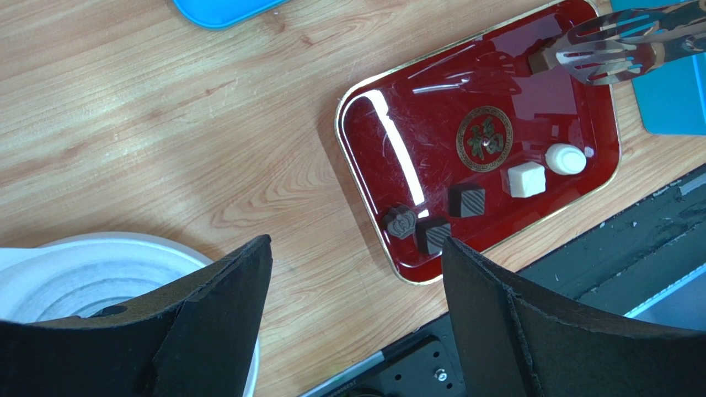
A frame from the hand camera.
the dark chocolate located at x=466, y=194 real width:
1.2 inches
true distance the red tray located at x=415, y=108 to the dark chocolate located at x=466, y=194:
3.2 inches
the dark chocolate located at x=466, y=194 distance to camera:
11.4 inches
